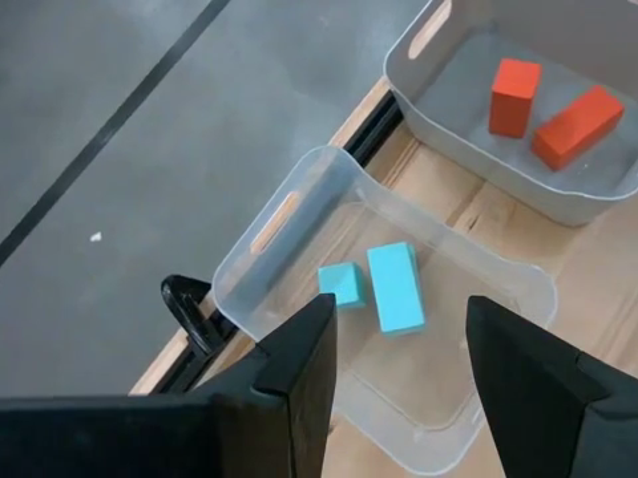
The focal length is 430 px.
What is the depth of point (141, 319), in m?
1.331
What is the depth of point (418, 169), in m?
0.369
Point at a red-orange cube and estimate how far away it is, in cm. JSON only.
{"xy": [519, 73], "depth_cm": 30.7}
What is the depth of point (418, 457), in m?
0.299
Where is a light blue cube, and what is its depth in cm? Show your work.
Pixel: (340, 279)
Endpoints: (319, 289), (361, 283)
Size in pixels = sqrt((361 - 319)**2 + (289 - 283)**2) = 42 px
Actual size ~ 3.3 cm
Distance = focal length * actual size / size in pixels = 430 * 3.3 / 42 = 33.8 cm
